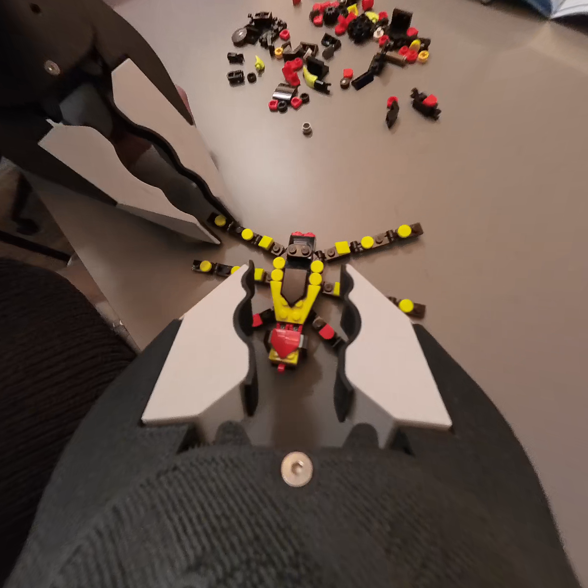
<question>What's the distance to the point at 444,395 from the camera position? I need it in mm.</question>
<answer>Roughly 68mm.</answer>
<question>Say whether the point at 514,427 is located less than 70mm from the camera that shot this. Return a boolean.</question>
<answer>False</answer>
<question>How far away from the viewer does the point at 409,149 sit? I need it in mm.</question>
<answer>Roughly 189mm.</answer>
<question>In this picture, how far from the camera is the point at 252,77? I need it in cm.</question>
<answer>Roughly 22.2cm.</answer>
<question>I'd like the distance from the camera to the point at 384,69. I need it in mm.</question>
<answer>Roughly 208mm.</answer>
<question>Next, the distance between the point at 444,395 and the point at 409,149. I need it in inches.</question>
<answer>Roughly 7.4in.</answer>
